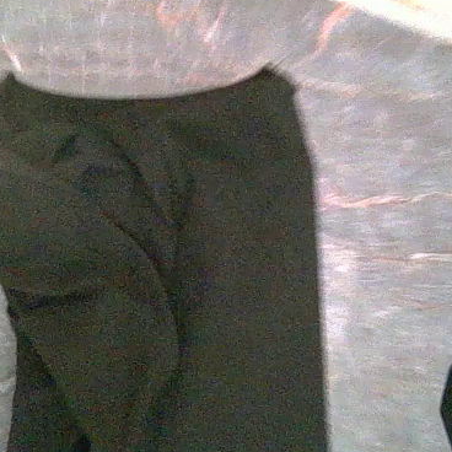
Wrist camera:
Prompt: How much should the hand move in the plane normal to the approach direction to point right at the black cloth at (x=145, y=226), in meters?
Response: left by 0.031 meters, down by 0.041 meters

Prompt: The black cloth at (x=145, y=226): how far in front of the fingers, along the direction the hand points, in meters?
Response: about 0.144 meters

